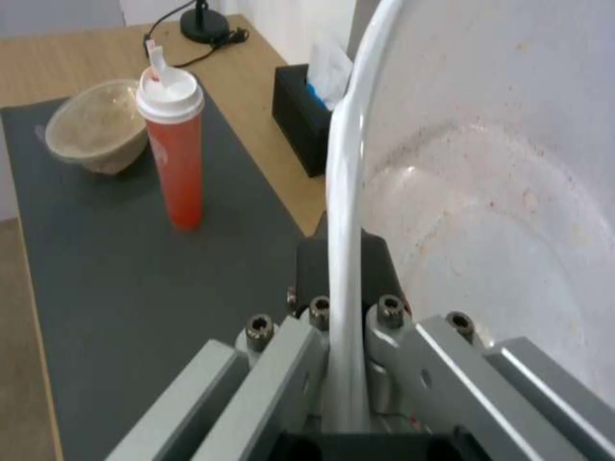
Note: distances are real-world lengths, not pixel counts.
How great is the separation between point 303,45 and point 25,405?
4.046ft

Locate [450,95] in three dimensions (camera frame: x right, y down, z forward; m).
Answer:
(0.079, -0.056, 0.171)

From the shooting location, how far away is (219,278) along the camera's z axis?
19.94 inches

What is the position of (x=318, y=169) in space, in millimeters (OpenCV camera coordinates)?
(24, -100, 682)

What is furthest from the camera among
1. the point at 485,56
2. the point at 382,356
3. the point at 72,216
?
the point at 72,216

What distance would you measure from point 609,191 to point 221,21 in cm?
103.0

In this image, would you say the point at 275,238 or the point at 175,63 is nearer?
the point at 275,238

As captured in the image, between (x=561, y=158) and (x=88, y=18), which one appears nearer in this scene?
(x=561, y=158)

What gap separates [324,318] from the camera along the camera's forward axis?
100 millimetres

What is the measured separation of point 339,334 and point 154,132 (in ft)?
1.35

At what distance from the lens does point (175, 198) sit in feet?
1.62

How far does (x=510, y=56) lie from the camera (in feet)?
0.54

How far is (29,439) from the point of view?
3.156 feet

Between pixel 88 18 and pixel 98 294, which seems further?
pixel 88 18

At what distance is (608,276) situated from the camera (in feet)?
0.55

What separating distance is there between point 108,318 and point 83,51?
58.5 centimetres

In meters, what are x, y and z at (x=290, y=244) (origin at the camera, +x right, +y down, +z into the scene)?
(-0.031, 0.020, 0.568)

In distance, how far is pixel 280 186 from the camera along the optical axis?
2.134ft

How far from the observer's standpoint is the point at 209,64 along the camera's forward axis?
860 mm

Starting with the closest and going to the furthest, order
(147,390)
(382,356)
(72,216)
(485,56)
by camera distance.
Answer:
(382,356)
(485,56)
(147,390)
(72,216)

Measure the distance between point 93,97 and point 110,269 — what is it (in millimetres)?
281

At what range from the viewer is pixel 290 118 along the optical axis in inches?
27.48

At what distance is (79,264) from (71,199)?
0.11 meters
